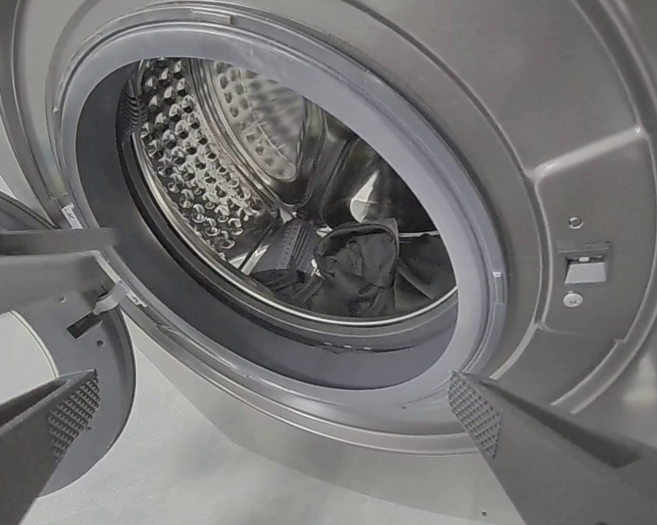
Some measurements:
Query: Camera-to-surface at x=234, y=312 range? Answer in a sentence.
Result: The surface at x=234, y=312 appears at a camera distance of 398 mm.
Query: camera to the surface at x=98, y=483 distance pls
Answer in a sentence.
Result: Measured from the camera, the surface at x=98, y=483 is 677 mm away.
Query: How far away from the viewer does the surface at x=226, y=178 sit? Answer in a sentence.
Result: Seen from the camera, the surface at x=226, y=178 lies at a depth of 561 mm.
